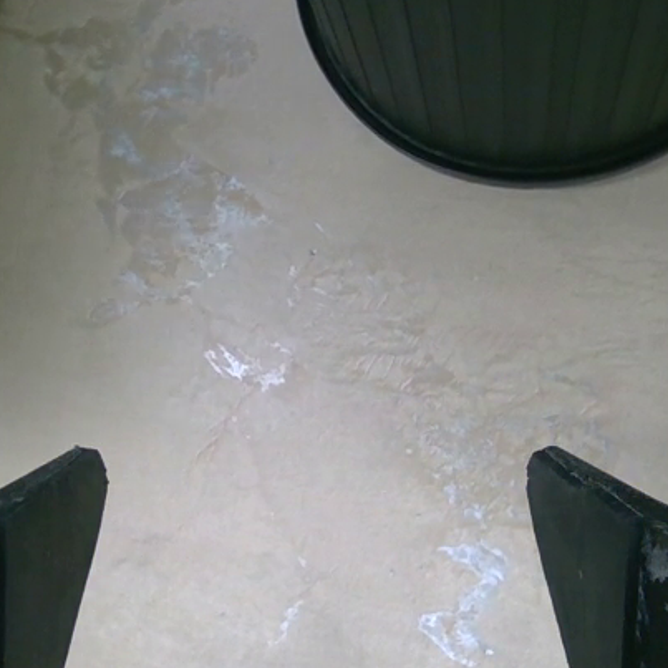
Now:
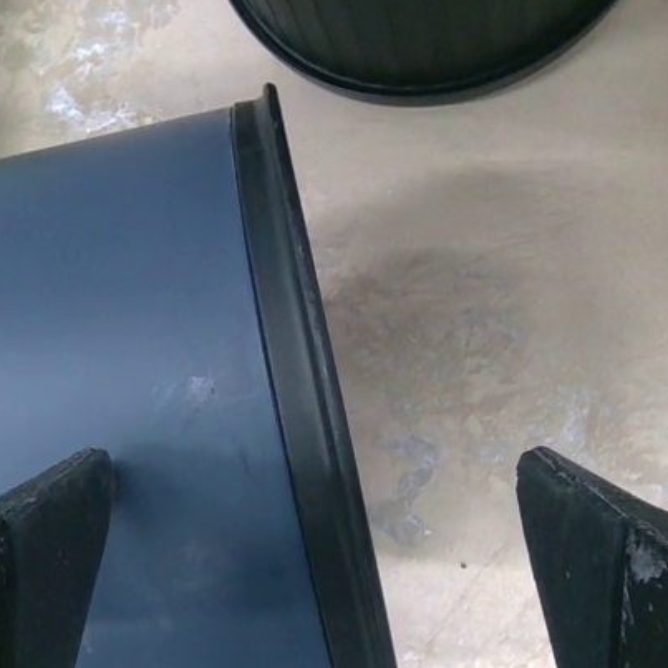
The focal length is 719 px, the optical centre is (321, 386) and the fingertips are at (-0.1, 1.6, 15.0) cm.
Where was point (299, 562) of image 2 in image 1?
out of view
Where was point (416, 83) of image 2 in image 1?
[518, 165]
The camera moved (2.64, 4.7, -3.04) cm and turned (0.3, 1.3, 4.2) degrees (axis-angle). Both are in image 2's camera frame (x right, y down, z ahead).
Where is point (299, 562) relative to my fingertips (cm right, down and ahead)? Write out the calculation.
Match in image 1: out of view, so can't triangulate
Depth ≈ 14.2 cm
Right of the camera = (x - centre x) · depth / focal length = (299 - 321) · 14.2 / 719 = -0.4 cm
Down from the camera = (y - centre y) · depth / focal length = (562 - 386) · 14.2 / 719 = 3.5 cm
Offset = (right, down, depth) - fingertips = (-0.4, 3.5, 14.2) - (-0.1, 1.6, 15.0) = (-0.3, 1.9, -0.8) cm
Would closing now pinch that exact spot? yes
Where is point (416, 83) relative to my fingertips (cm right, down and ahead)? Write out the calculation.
Match in image 1: (518, 165)
Lens distortion: small
Corrected for the turn = (518, 165) rotated by (-0.3, -1.3, -4.2) degrees = (484, 157)
Parallax in y = 157 - 83 = 74 px
Pixels from centre = 157 - 386 = -229 px
Depth = (focal length · move down - pixels from centre · move ahead) / parallax = (719 · 4.7 - (-229) · (-3.04)) / 74 = (3379.3 - 696.16) / 74 = 2683.14 / 74 = 36.3 cm
Right of the camera = (x - centre x) · depth / focal length = (416 - 321) · 36.3 / 719 = 4.8 cm
Down from the camera = (y - centre y) · depth / focal length = (83 - 386) · 36.3 / 719 = -15.3 cm
Offset = (right, down, depth) - fingertips = (4.8, -15.3, 36.3) - (-0.1, 1.6, 15.0) = (4.9, -16.9, 21.3) cm
Would closing now pinch that exact spot? no
